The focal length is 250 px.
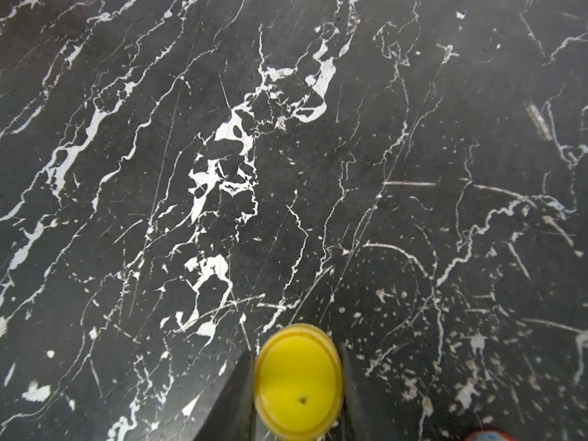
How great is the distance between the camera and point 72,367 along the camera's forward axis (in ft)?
0.42

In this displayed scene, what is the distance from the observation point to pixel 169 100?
0.555 feet

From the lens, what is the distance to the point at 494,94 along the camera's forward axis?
14.5cm

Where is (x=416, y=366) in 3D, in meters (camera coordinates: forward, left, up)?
(0.111, -0.057, -0.063)

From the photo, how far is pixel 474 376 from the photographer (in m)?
0.11

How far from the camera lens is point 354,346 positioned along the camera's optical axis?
11.7 centimetres

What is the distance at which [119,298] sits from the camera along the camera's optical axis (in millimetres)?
135

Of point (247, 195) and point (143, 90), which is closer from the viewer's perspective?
point (247, 195)

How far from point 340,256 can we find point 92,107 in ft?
0.63

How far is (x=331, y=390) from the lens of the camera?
0.257 feet

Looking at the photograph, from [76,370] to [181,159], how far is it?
0.12 m

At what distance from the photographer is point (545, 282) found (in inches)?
4.51

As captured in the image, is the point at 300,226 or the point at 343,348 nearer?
the point at 343,348

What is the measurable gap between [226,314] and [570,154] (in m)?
0.20

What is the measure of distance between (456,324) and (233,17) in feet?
0.76

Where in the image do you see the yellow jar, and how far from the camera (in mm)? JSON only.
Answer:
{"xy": [300, 381], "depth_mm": 80}

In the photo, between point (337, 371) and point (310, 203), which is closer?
point (337, 371)

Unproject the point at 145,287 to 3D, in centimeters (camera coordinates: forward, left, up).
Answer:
(13.5, 8.0, -3.4)
